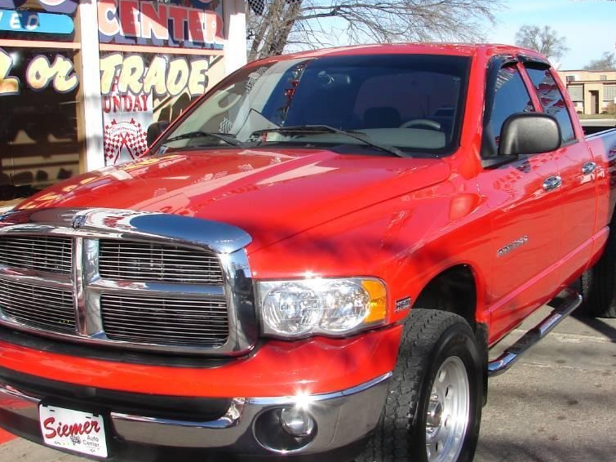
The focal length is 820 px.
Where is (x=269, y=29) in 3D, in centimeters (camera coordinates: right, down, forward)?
(-77, -405, 1647)

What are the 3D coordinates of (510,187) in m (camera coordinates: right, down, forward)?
(1.01, -0.22, 4.10)

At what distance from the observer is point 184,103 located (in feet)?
28.9

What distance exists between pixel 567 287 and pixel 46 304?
374cm

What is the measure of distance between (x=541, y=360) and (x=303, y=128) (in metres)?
2.44

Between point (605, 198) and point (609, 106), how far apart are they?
215 ft

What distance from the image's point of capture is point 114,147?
26.2 ft

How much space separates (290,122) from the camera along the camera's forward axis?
4302 millimetres

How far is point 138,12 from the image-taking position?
808cm

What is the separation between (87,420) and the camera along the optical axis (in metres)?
2.97

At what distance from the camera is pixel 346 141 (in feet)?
13.2

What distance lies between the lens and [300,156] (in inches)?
151

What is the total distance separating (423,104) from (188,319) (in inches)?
75.0

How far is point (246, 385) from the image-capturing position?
2.74 metres

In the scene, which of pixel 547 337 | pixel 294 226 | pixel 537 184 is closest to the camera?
pixel 294 226

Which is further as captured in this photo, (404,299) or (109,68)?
(109,68)

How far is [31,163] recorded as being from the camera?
744 centimetres

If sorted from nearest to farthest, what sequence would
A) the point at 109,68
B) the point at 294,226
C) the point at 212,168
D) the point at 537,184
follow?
the point at 294,226 → the point at 212,168 → the point at 537,184 → the point at 109,68

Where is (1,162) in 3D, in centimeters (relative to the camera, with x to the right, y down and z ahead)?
(-270, -60, 722)

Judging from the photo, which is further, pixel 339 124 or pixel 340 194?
pixel 339 124

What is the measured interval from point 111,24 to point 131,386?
568 centimetres

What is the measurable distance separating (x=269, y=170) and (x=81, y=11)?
183 inches
